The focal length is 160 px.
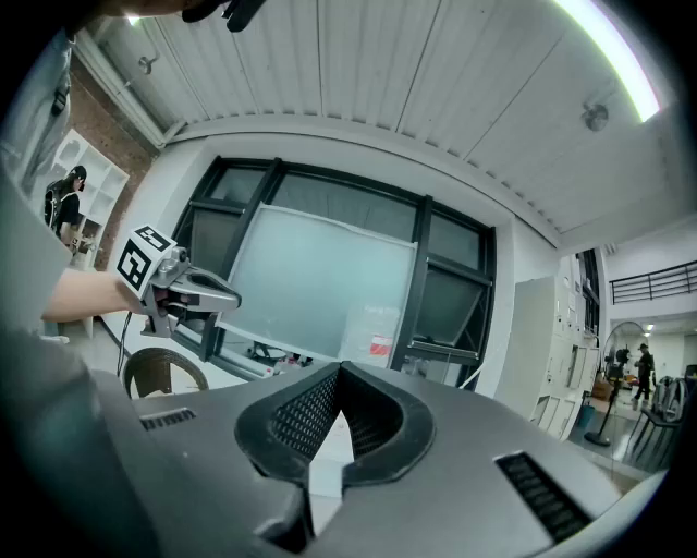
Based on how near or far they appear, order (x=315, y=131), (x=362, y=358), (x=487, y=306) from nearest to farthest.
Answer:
(x=362, y=358)
(x=315, y=131)
(x=487, y=306)

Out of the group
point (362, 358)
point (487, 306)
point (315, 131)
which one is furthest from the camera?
point (487, 306)

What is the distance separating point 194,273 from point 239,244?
1384mm

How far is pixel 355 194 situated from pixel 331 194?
249 millimetres

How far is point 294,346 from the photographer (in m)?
1.29

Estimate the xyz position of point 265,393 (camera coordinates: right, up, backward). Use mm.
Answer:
(-37, -51, -59)

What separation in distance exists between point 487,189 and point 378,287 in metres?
1.48

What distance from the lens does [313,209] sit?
1.57 meters

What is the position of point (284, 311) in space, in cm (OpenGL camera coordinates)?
(-53.7, -27.2, -132.5)

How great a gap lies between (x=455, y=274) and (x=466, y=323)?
2.018 feet

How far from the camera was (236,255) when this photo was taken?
4.346 feet

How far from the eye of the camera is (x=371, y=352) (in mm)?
764

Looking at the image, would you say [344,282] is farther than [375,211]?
No

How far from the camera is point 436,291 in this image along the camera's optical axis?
1522 mm

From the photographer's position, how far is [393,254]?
1.46 m

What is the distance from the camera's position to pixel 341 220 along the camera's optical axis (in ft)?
5.15

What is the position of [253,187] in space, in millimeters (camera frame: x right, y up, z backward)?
(-1058, 1012, -1547)

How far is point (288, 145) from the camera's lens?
1.29 metres

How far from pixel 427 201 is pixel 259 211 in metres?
1.66

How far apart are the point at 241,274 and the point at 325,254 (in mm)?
789

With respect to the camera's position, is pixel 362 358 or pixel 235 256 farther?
pixel 235 256

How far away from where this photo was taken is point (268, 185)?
56.78 inches
